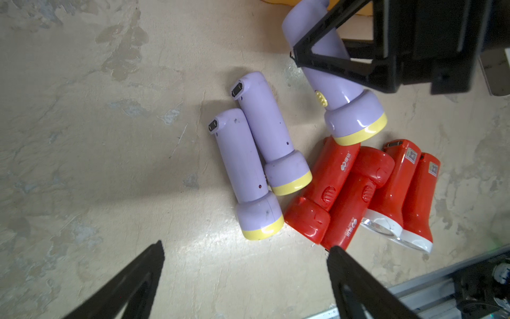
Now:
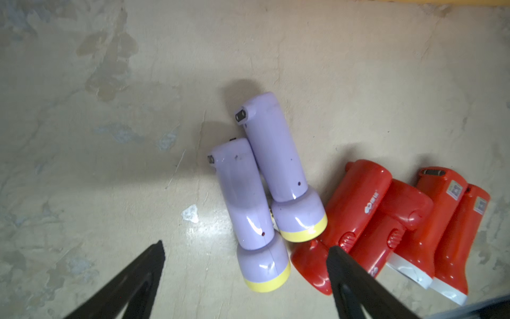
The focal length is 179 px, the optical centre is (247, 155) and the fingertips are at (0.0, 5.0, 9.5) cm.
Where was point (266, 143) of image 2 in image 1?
[258, 111]
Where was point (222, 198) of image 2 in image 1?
[220, 164]
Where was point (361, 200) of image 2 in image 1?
[337, 160]
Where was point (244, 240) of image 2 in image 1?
[242, 193]
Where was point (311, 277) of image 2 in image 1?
[302, 228]
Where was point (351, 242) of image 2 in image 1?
[332, 195]
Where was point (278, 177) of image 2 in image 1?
[269, 137]
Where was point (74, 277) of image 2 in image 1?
[78, 244]
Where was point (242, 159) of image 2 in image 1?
[240, 123]
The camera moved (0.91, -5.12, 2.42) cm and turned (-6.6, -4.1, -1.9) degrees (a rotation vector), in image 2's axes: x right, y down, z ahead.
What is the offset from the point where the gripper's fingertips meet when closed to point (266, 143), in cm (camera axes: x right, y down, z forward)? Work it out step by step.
In image 1: (258, 111)
Lens distortion: small
Without the rotation = (258, 111) rotated by (6.6, 4.1, 1.9) degrees = (273, 89)
Shift in y = 89 - 143 = -54 px
Pixels from centre = 89 - 155 = -66 px
Depth = (focal length * move down - pixels from centre * move ahead) / shift = (179 * (-5.12) - (-66) * 2.42) / (-54) = (-916.48 - (-159.72)) / (-54) = -756.76 / (-54) = 14.0 cm
Right of the camera = (x - centre x) * depth / focal length = (266 - 247) * 14.0 / 179 = 1.5 cm
Down from the camera = (y - centre y) * depth / focal length = (143 - 155) * 14.0 / 179 = -0.9 cm
Offset = (right, down, depth) - fingertips = (1.5, -0.9, 14.0) - (0.0, 5.0, 9.5) = (1.5, -5.9, 4.5) cm
Between the fingers? no
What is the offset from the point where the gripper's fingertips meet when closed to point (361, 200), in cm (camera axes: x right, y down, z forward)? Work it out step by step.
In image 1: (337, 160)
Lens distortion: small
Without the rotation = (337, 160) rotated by (6.6, 4.1, 1.9) degrees = (354, 142)
Shift in y = 142 - 200 = -58 px
Pixels from centre = 142 - 155 = -13 px
Depth = (focal length * move down - pixels from centre * move ahead) / shift = (179 * (-5.12) - (-13) * 2.42) / (-58) = (-916.48 - (-31.46)) / (-58) = -885.02 / (-58) = 15.3 cm
Right of the camera = (x - centre x) * depth / focal length = (361 - 247) * 15.3 / 179 = 9.7 cm
Down from the camera = (y - centre y) * depth / focal length = (200 - 155) * 15.3 / 179 = 3.8 cm
Offset = (right, down, depth) - fingertips = (9.7, 3.8, 15.3) - (0.0, 5.0, 9.5) = (9.7, -1.2, 5.8) cm
Between the fingers? no
